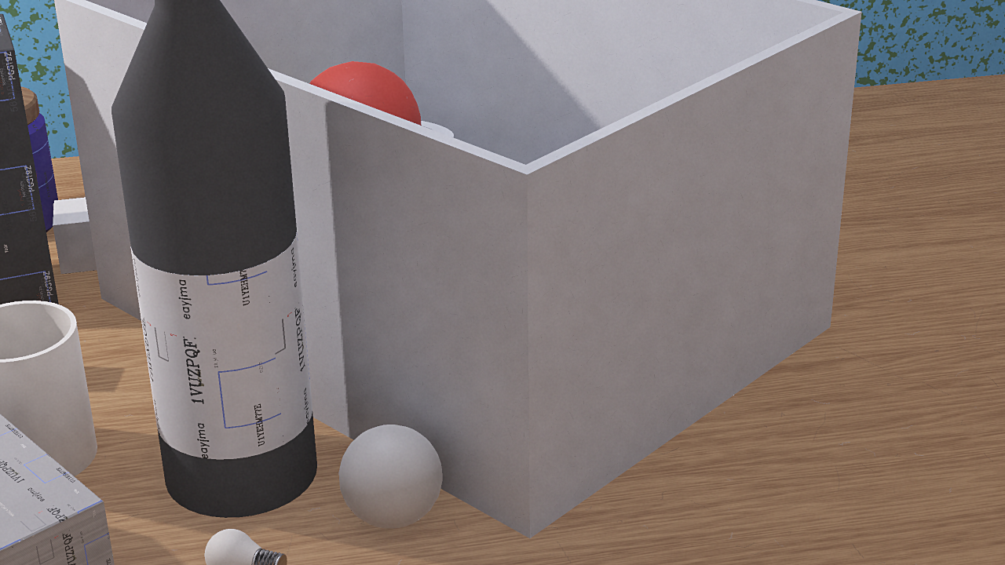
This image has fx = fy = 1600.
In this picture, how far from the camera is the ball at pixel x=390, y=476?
~85.1 cm
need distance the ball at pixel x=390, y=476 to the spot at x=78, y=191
~52.7 cm
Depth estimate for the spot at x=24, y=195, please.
~105.4 cm
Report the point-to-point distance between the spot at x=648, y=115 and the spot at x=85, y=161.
~41.9 cm
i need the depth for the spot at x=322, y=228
~90.1 cm
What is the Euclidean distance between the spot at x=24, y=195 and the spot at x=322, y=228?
~26.3 cm
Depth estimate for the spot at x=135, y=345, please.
~105.9 cm
